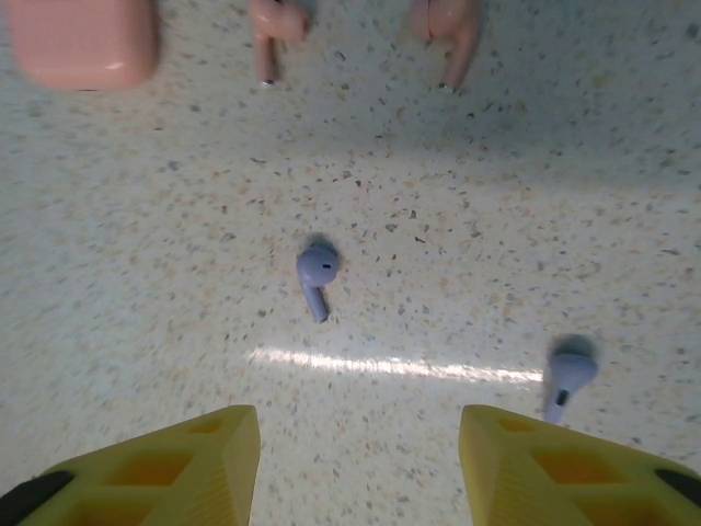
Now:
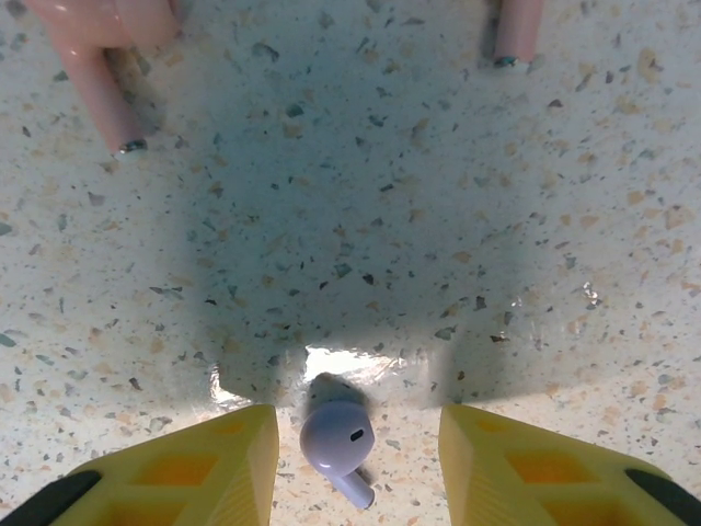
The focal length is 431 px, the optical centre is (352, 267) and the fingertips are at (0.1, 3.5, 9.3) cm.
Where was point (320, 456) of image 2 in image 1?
[305, 270]
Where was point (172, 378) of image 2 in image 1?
[244, 212]
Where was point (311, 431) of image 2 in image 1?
[303, 255]
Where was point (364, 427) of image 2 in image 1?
[332, 264]
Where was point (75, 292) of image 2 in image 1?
[214, 149]
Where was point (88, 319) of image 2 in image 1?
[215, 166]
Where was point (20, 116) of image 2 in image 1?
[224, 59]
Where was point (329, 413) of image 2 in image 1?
[316, 251]
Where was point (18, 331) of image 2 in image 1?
[180, 163]
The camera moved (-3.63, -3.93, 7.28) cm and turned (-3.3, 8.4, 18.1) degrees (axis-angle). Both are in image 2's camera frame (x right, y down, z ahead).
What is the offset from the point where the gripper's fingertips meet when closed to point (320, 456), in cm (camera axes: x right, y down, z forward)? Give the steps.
In image 1: (305, 270)
Lens distortion: small
Without the rotation = (305, 270) rotated by (3.3, -8.4, -18.1) degrees = (240, 270)
Parallax in y = 270 - 456 = -186 px
Pixels from centre = 270 - 267 = 3 px
Depth = (focal length * move down - pixels from centre * move ahead) / parallax = (431 * (-3.93) - 3 * 7.28) / (-186) = (-1693.83 - 21.84) / (-186) = -1715.67 / (-186) = 9.2 cm
Right of the camera = (x - centre x) * depth / focal length = (320 - 352) * 9.2 / 431 = -0.7 cm
Down from the camera = (y - centre y) * depth / focal length = (456 - 267) * 9.2 / 431 = 4.0 cm
Offset = (right, down, depth) - fingertips = (-0.7, 4.0, 9.2) - (0.1, 3.5, 9.3) = (-0.8, 0.5, -0.1) cm
Between the fingers? yes
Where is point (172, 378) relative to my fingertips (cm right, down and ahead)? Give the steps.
In image 1: (244, 212)
Lens distortion: small
Without the rotation = (244, 212) rotated by (3.3, -8.4, -18.1) degrees = (157, 232)
Parallax in y = 232 - 378 = -146 px
Pixels from centre = 232 - 267 = -35 px
Depth = (focal length * move down - pixels from centre * move ahead) / parallax = (431 * (-3.93) - (-35) * 7.28) / (-146) = (-1693.83 - (-254.8)) / (-146) = -1439.03 / (-146) = 9.9 cm
Right of the camera = (x - centre x) * depth / focal length = (172 - 352) * 9.9 / 431 = -4.1 cm
Down from the camera = (y - centre y) * depth / focal length = (378 - 267) * 9.9 / 431 = 2.5 cm
Offset = (right, down, depth) - fingertips = (-4.1, 2.5, 9.9) - (0.1, 3.5, 9.3) = (-4.2, -1.0, 0.6) cm
Between the fingers? maybe
